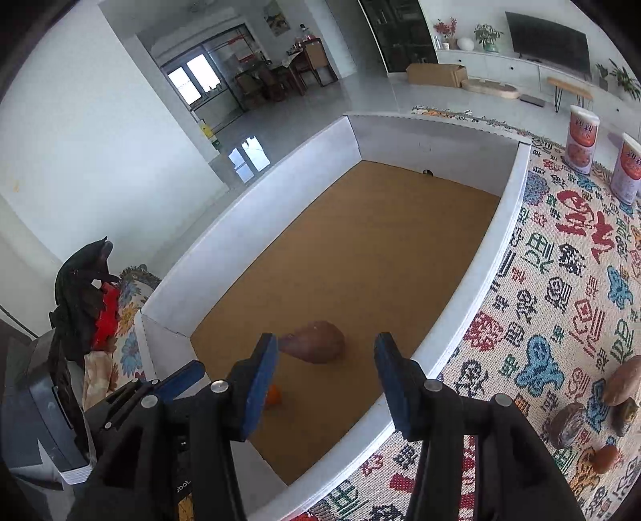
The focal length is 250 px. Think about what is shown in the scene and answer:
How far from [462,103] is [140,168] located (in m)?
2.531

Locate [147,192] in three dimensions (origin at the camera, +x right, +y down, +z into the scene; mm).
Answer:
(-1251, -588, 1343)

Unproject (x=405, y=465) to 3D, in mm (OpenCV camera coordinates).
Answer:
(71, 166, 161)

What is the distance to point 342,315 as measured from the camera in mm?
255

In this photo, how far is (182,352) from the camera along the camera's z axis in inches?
11.09

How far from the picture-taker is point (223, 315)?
322 millimetres

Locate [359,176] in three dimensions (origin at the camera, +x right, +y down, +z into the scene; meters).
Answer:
(0.057, -0.164, 0.383)

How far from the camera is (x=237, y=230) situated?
32.1 centimetres

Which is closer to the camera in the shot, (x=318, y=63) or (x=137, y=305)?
(x=137, y=305)

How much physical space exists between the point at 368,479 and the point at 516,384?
0.523 ft

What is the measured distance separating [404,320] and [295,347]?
4.17 inches

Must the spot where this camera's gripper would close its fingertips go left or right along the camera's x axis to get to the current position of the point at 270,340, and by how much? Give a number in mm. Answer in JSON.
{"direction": "left", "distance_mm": 25}

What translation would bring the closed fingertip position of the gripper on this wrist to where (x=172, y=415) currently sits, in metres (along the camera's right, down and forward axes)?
(-0.052, 0.010, -0.068)

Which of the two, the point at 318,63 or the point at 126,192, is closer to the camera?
the point at 126,192

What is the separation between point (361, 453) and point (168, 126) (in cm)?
194.6

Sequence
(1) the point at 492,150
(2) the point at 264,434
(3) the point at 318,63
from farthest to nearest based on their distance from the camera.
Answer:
(3) the point at 318,63, (1) the point at 492,150, (2) the point at 264,434

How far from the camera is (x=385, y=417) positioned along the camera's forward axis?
0.375 ft

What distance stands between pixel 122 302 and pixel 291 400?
889 millimetres

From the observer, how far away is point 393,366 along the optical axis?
0.282 ft

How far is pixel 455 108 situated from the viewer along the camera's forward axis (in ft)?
4.732

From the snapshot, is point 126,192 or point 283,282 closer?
point 283,282

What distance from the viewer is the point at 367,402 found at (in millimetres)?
197

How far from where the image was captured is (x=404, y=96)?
6.079 ft

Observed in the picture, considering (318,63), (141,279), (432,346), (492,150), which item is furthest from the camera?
(318,63)

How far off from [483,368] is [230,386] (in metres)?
0.214

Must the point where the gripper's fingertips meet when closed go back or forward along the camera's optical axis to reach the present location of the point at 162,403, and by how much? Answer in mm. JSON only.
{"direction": "back", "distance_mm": 66}

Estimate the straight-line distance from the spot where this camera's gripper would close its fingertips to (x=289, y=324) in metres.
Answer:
0.151
